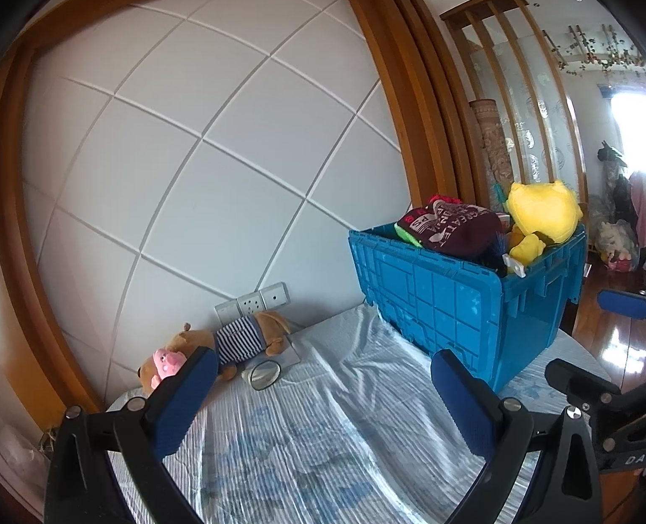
how far away is the pig at (x=168, y=362) from the camera in this shot
A rough figure will do.
=> 535 mm
Camera-wise, point (x=502, y=280) or point (x=302, y=317), which is closer?
=> point (x=502, y=280)
Depth order question: does point (x=233, y=252) come after point (x=355, y=220) going away from the camera? (yes/no)
=> no
the depth at point (x=235, y=304)? A rough figure will do.
=> 821 mm
